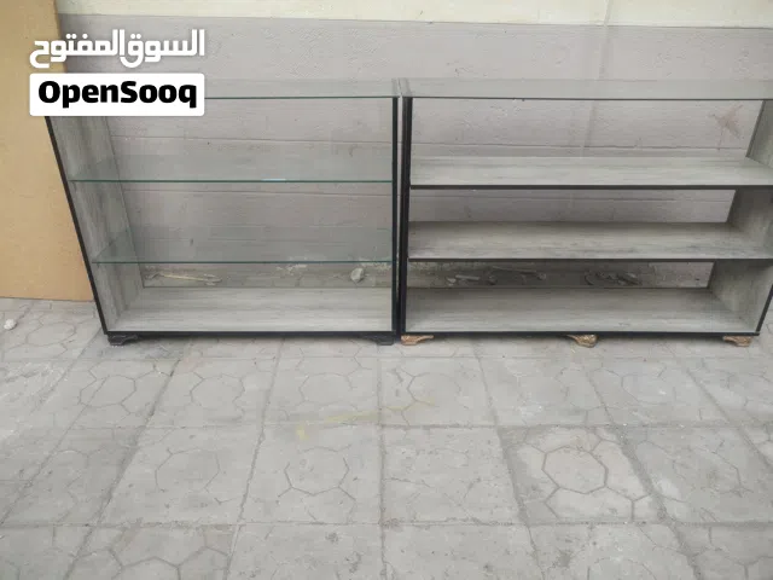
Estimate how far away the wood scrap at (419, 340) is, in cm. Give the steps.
Opposite edges: (400, 338), (433, 338)
Real span ≈ 14.0 cm
Span in the image = 433 − 400 = 33 px
Focal length ≈ 580 px
Depth = focal length × real span ÷ span in the image = 580 × 14.0 ÷ 33 = 246.1 cm
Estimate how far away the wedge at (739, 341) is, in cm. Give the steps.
Opposite edges: (722, 340), (752, 340)
Real span ≈ 12.3 cm
Span in the image = 752 − 722 = 30 px
Depth = focal length × real span ÷ span in the image = 580 × 12.3 ÷ 30 = 237.8 cm
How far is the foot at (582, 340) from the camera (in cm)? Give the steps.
Opposite edges: (568, 337), (597, 337)
Real span ≈ 12.3 cm
Span in the image = 597 − 568 = 29 px
Depth = focal length × real span ÷ span in the image = 580 × 12.3 ÷ 29 = 246.0 cm
